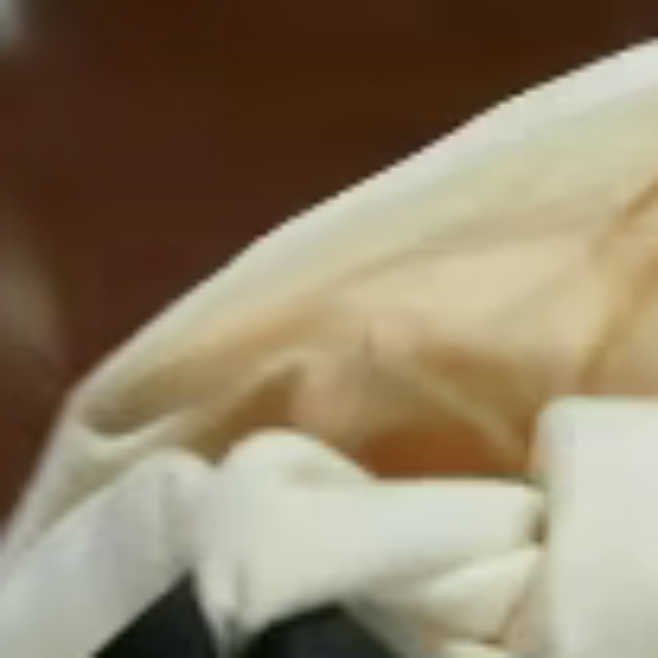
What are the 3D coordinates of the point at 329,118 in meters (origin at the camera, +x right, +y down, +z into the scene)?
(0.000, -0.153, 1.066)

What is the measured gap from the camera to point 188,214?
1.006 meters

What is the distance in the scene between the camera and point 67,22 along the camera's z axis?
1189mm

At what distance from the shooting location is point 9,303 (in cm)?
96.1

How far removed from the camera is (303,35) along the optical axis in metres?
1.142

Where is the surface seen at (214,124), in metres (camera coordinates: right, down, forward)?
(-0.085, -0.151, 1.075)

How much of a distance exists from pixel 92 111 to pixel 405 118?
23.8 centimetres

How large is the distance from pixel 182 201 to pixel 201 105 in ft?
0.355

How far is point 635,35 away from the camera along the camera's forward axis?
3.599 ft

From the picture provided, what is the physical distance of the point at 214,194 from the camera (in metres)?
1.018

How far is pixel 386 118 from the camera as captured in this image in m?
1.059

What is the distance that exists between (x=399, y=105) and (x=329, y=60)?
8.2cm

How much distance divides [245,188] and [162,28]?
0.722 ft

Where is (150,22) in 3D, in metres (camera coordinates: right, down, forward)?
(-0.145, -0.248, 1.176)

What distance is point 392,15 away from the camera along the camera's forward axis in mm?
1146

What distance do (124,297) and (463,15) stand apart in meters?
0.371

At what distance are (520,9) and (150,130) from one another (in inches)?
11.87

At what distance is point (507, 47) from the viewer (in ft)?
3.614
